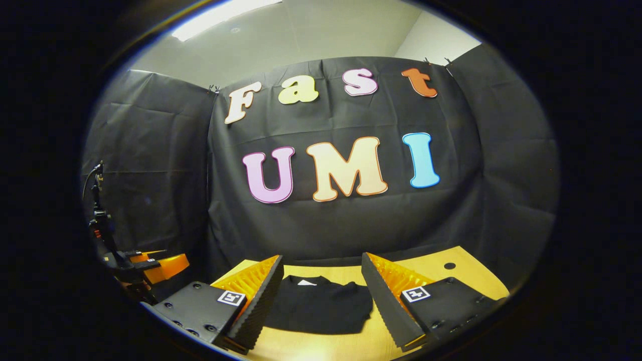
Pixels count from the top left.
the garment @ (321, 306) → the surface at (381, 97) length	107.8 cm
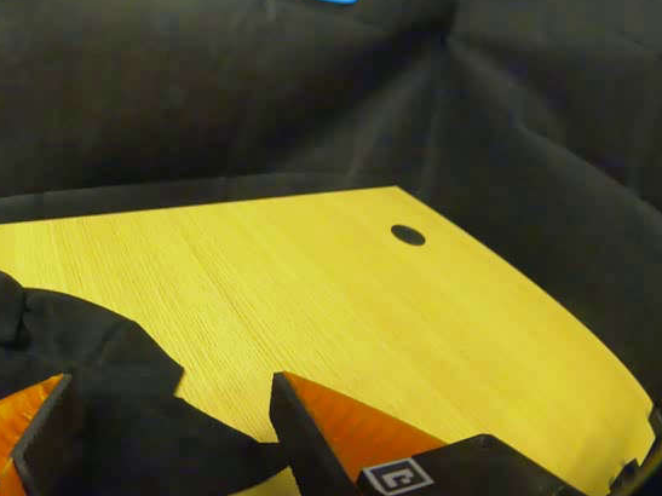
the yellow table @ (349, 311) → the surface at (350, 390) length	9.9 cm
